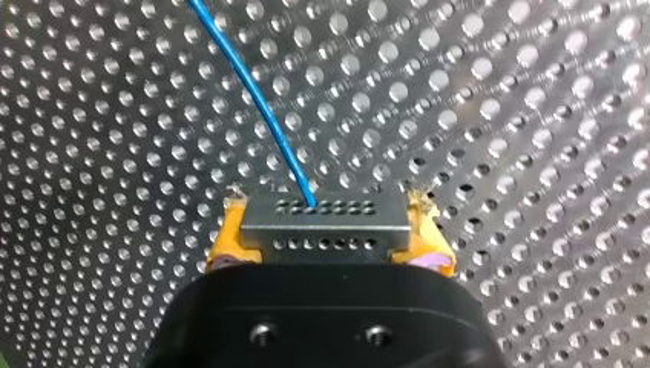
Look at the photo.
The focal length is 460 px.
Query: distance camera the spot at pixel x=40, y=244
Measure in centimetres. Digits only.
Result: 35.5
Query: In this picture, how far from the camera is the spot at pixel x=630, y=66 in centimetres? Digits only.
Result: 19.7
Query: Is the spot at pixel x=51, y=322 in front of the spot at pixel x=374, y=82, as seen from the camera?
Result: No.
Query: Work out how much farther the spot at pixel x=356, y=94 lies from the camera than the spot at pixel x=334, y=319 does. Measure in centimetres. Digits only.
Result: 15.6
